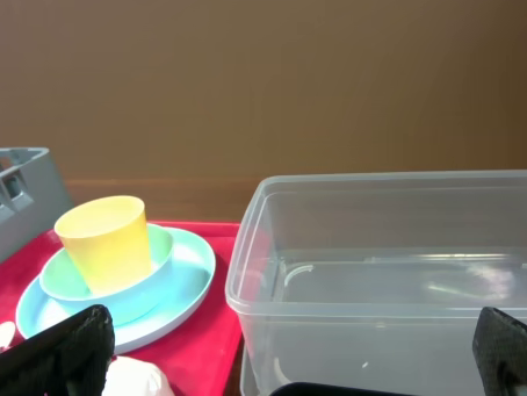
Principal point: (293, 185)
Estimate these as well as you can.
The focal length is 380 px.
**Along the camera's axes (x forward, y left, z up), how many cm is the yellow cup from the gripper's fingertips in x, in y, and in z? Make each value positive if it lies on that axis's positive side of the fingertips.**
(22.8, 15.8, -1.5)

